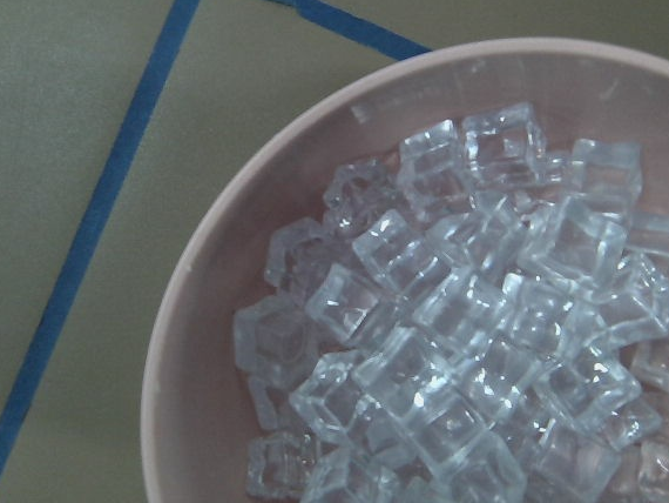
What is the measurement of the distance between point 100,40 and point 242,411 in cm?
16.6

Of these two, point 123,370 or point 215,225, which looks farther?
point 123,370

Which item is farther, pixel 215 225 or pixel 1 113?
pixel 1 113

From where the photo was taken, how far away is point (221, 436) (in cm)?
17.8

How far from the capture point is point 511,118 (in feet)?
0.572

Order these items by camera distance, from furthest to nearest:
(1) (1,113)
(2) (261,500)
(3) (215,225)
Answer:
(1) (1,113) → (2) (261,500) → (3) (215,225)

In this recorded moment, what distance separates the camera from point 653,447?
18.8 cm

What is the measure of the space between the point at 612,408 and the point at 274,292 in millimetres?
119

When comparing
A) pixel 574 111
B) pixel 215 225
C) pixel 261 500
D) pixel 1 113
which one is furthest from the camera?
pixel 1 113

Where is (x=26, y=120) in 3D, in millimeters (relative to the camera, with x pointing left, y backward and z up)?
(133, -232, 56)

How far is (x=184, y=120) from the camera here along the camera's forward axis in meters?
0.232

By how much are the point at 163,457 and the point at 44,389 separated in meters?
0.126

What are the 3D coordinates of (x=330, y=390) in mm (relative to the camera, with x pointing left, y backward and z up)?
(1, -184, -47)

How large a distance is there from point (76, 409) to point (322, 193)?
0.495 ft

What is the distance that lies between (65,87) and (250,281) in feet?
0.416

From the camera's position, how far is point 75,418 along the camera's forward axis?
9.42 inches

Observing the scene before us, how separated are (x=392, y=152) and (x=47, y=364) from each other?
0.579ft

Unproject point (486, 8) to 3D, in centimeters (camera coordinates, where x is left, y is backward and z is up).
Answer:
(-6.4, -22.9, 10.3)

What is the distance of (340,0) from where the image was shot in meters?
0.229

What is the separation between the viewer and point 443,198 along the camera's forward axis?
182 mm

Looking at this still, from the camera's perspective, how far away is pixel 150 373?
139 mm

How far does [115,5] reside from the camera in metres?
0.229

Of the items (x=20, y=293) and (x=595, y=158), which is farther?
(x=20, y=293)
